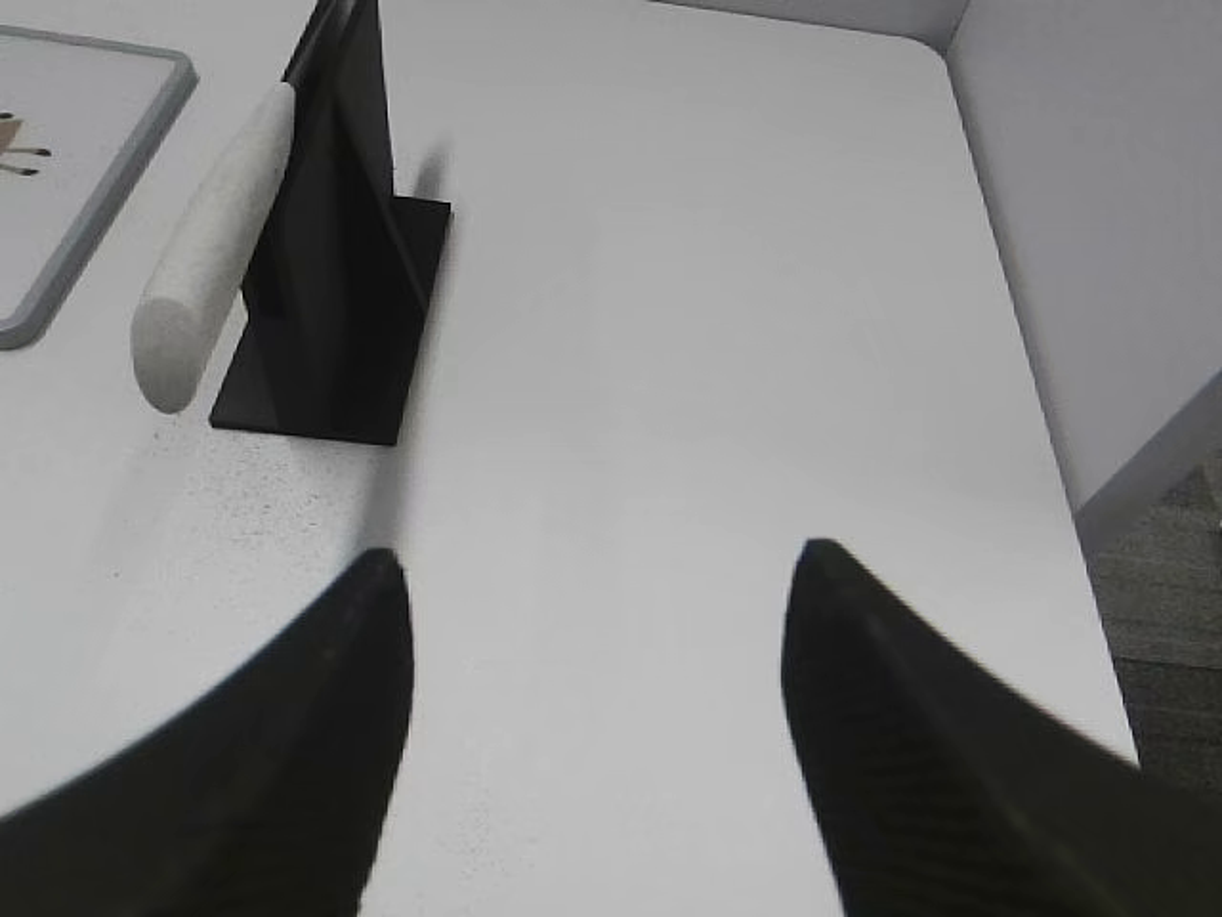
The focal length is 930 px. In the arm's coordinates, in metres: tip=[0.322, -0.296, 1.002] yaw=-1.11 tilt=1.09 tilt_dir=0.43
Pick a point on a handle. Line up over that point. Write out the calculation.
Handle: at (188, 295)
Where the gripper would land: below the picture
Gap right in the picture ≈ -0.104 m
Gap up in the picture ≈ 0.130 m
Picture right, in the arm's axes = (cos(yaw), sin(yaw)) = (cos(-1.11), sin(-1.11)) = (0.445, -0.896)
Picture up, in the arm's axes = (-sin(yaw), cos(yaw)) = (0.896, 0.445)
Move = gap right * picture right + gap up * picture up = -0.104 * (0.445, -0.896) + 0.130 * (0.896, 0.445) = (0.070, 0.151) m
Target = tip + move = (0.322, -0.296) + (0.070, 0.151) = (0.392, -0.145) m
Length of the move = sqrt(0.070^2 + 0.151^2) = 0.166 m
Already lined up (within 0.02 m)? 0.166 >= 0.02, so no
